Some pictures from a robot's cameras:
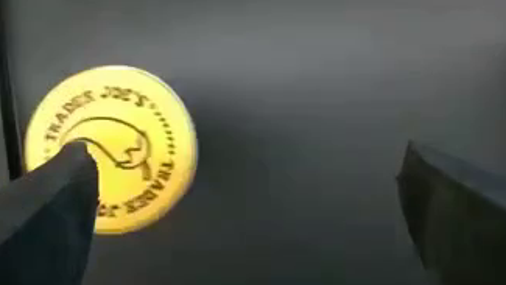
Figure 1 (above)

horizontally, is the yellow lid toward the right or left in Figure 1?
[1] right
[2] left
2
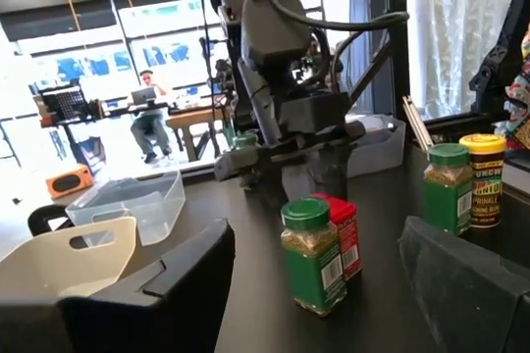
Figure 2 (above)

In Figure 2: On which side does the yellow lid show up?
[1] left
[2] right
2
